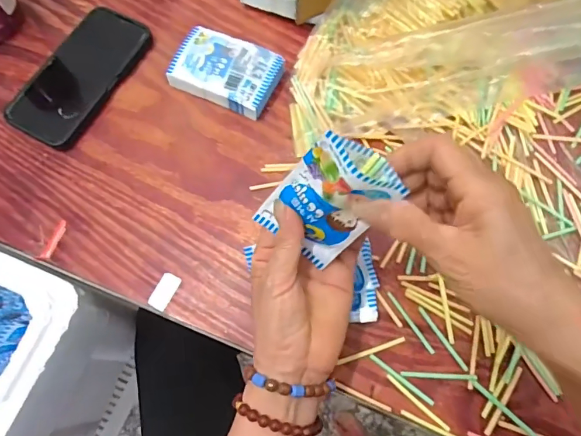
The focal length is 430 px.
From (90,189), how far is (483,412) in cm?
40.8

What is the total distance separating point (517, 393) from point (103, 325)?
0.394 meters

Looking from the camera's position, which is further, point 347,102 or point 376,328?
point 347,102

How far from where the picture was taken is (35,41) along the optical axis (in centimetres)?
49.1

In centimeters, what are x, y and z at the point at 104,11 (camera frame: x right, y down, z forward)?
(-20.8, -23.0, 48.5)

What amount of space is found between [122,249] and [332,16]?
31.5 centimetres

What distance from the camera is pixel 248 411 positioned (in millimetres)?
290

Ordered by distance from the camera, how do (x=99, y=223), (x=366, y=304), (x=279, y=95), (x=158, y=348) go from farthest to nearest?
(x=158, y=348) > (x=279, y=95) > (x=99, y=223) > (x=366, y=304)

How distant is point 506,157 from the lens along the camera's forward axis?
428 millimetres

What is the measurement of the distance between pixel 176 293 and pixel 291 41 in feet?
0.976

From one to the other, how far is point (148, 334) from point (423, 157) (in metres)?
0.436

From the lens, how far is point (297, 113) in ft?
1.467

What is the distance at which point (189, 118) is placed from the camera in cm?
45.4

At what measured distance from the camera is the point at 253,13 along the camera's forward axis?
0.495 meters

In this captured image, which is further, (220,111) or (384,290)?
(220,111)

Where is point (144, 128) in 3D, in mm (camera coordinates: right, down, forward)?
(-152, -93, 451)

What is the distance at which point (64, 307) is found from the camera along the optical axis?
1.263 feet

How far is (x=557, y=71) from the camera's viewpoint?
452 millimetres

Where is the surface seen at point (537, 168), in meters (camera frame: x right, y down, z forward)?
(0.243, -0.049, 0.429)

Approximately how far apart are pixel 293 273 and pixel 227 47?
10.90 inches

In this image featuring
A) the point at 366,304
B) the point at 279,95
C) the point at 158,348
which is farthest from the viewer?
the point at 158,348

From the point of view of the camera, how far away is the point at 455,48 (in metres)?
0.414

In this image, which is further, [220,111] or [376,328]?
[220,111]
